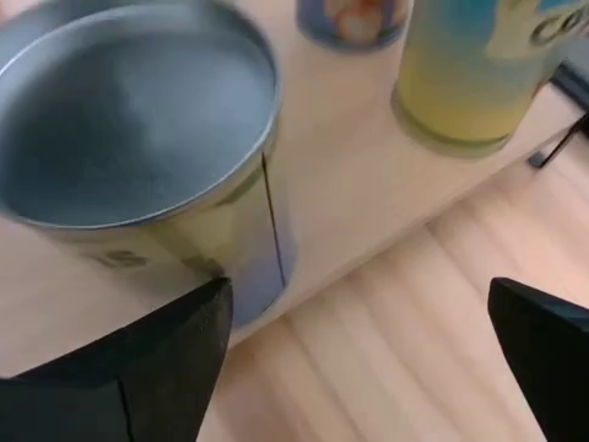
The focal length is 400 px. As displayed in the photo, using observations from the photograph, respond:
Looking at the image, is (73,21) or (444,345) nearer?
(73,21)

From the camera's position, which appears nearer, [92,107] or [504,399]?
[92,107]

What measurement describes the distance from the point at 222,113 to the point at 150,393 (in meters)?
0.059

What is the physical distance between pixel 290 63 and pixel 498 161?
125 millimetres

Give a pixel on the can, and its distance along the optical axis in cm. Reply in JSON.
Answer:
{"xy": [113, 123], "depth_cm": 9.3}

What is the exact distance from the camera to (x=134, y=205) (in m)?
0.083

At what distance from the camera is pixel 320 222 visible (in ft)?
0.593

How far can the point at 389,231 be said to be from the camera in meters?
0.177

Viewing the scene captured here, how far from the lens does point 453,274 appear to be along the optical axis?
8.27 inches

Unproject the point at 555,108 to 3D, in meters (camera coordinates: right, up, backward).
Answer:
(0.141, 0.061, -0.203)

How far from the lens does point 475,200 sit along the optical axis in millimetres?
230

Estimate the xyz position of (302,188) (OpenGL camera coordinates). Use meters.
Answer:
(0.004, 0.015, -0.189)

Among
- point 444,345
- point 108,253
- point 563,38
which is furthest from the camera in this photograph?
point 444,345

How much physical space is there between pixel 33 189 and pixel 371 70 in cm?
18.3

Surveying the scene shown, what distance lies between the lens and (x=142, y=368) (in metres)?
0.066

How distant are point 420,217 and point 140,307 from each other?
0.127 metres

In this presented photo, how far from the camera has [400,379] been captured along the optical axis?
189mm

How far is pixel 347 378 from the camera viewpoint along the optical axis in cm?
19.0
